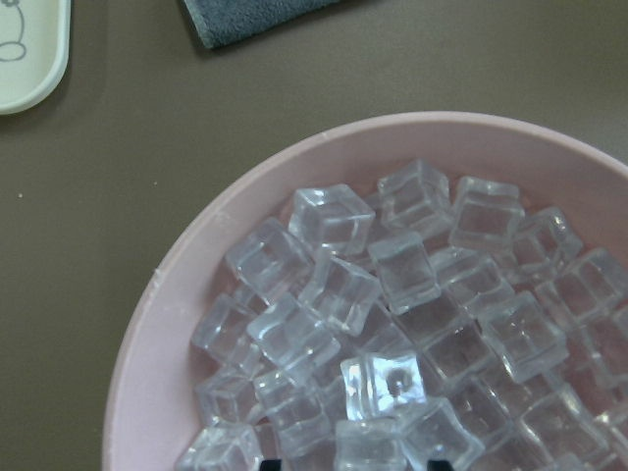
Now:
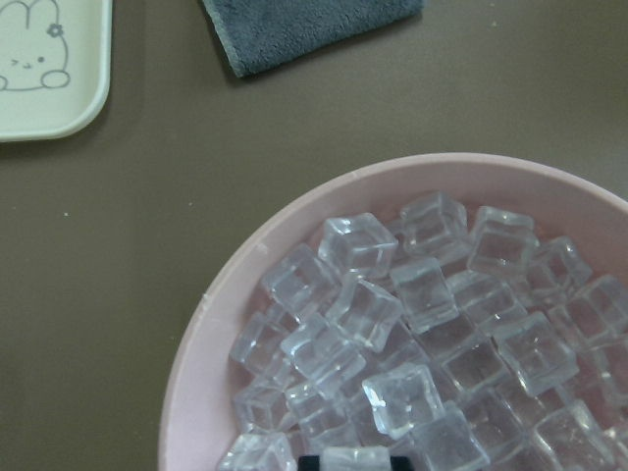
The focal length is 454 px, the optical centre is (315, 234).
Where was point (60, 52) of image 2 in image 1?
[15, 23]
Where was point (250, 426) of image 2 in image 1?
[215, 419]
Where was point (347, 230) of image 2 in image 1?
[320, 201]
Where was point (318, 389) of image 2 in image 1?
[288, 375]
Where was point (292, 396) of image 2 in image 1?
[262, 386]
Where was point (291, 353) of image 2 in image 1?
[259, 337]
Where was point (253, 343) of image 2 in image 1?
[218, 328]
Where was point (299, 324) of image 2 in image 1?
[268, 305]
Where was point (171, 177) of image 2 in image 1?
[135, 154]
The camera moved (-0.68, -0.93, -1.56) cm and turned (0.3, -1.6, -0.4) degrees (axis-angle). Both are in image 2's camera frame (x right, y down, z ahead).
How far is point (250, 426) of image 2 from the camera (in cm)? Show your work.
Same point in image 1: (215, 419)
Lens distortion: small
With the camera's turn undone = (215, 419) rotated by (-0.3, 1.6, 0.4) degrees = (227, 420)
Parallax in x = 227 − 250 = -23 px
Pixels from centre = 227 − 315 = -88 px
Depth = (focal length × move right − pixels from centre × move ahead) ÷ parallax = (454 × (-0.68) − (-88) × (-1.56)) ÷ (-23) = (-308.72 − 137.28) ÷ (-23) = -446 ÷ (-23) = 19.4 cm
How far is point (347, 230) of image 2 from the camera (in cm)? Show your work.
Same point in image 1: (320, 201)
Lens distortion: small
With the camera's turn undone = (320, 201) rotated by (-0.3, 1.6, 0.4) degrees = (333, 203)
Parallax in y = 203 − 230 = -27 px
Pixels from centre = 203 − 234 = -31 px
Depth = (focal length × move down − pixels from centre × move ahead) ÷ parallax = (454 × (-0.93) − (-31) × (-1.56)) ÷ (-27) = (-422.22 − 48.36) ÷ (-27) = -470.58 ÷ (-27) = 17.4 cm
